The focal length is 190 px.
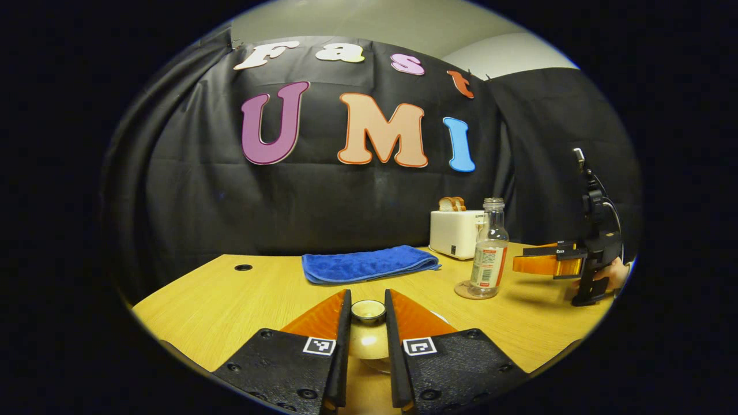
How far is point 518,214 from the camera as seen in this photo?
827 millimetres

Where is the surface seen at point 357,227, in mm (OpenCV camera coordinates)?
(-33, 63, 627)

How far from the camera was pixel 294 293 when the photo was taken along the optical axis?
310 millimetres

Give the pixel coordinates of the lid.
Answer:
(368, 311)

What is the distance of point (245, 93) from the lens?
0.466m

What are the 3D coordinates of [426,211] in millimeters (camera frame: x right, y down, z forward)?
(232, -2, 692)

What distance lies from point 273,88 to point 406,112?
550 millimetres

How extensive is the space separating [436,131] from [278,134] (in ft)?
2.034

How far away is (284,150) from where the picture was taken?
1.764ft

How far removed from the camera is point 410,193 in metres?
0.669

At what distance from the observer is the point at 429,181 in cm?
68.5

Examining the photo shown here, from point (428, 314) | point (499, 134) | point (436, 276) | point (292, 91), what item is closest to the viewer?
point (428, 314)

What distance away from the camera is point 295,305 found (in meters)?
0.262

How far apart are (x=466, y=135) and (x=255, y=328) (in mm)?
1016

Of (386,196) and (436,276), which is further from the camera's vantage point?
(386,196)

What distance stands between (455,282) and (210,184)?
803 mm

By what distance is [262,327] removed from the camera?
7.06 inches

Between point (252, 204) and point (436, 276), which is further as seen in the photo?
point (252, 204)
